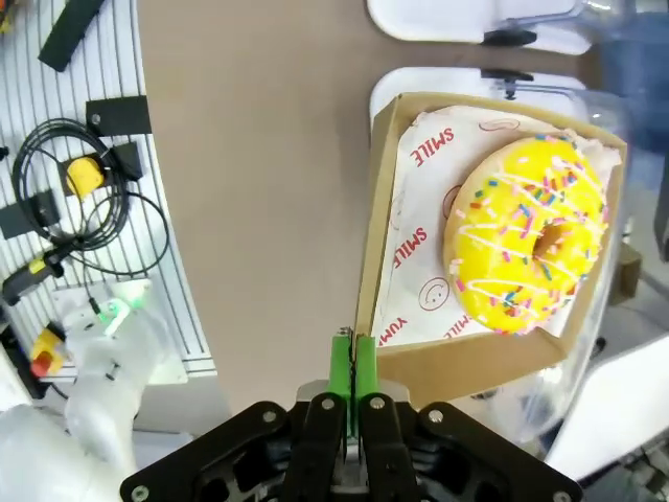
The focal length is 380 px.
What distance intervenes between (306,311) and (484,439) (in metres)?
0.42

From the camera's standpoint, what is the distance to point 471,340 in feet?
0.72

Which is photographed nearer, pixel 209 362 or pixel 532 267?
pixel 532 267

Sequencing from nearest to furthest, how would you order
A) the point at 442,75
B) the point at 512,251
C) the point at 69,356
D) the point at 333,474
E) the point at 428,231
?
the point at 333,474 < the point at 512,251 < the point at 428,231 < the point at 442,75 < the point at 69,356

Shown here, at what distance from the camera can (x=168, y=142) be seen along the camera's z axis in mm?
385

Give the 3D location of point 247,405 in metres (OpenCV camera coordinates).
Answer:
(-0.139, 0.229, 0.560)

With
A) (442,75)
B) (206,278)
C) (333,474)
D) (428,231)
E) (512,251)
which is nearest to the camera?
(333,474)

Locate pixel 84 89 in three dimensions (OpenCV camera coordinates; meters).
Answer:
(-0.389, -0.265, 0.454)

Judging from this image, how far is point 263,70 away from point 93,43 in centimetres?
32.9

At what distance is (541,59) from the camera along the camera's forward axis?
0.38m

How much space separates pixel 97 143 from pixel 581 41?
0.70 meters

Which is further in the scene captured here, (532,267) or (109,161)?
(109,161)

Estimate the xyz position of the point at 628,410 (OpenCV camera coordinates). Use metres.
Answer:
(0.841, 0.429, 0.787)

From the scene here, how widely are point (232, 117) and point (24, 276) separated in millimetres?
510

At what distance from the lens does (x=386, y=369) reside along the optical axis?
0.636 feet

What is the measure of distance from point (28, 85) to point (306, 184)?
517mm

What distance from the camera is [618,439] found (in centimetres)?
85.7

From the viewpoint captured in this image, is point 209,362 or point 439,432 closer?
point 439,432

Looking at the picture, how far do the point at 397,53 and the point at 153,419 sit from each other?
6.439 ft

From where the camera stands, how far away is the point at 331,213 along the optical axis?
0.44 m

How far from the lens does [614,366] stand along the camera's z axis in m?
0.68

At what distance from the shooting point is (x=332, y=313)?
50.2cm

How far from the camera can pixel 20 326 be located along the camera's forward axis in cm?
59.1
